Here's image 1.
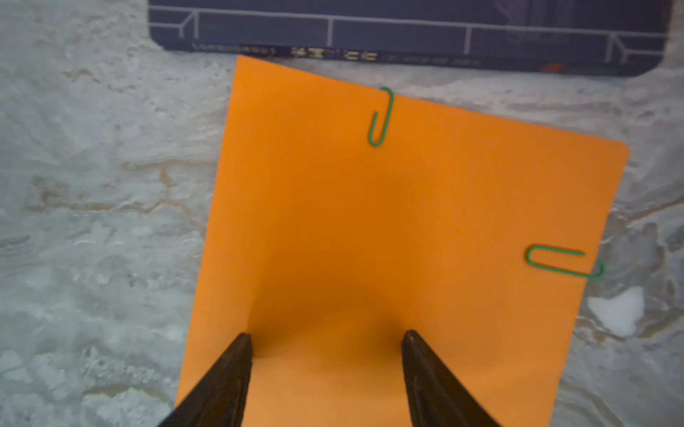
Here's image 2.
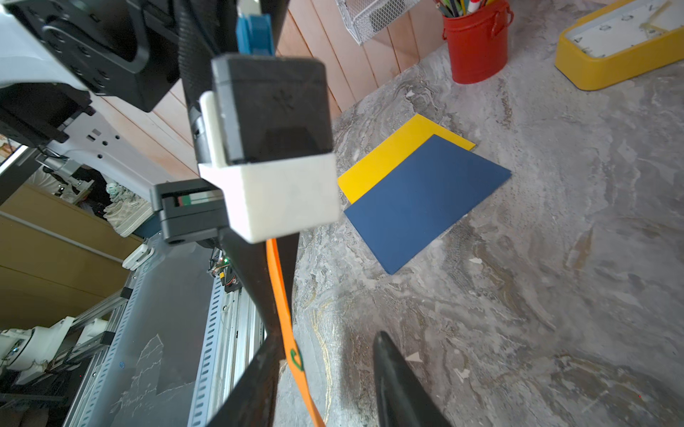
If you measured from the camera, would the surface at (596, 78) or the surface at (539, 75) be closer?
surface at (596, 78)

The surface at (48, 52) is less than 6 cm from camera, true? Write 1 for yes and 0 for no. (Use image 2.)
0

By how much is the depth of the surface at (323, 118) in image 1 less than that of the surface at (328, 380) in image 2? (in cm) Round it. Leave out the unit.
22

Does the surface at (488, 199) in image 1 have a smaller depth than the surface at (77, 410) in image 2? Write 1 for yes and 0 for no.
1

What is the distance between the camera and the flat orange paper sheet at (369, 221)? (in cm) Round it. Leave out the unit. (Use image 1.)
9

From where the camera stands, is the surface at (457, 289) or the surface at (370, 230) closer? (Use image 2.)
surface at (457, 289)

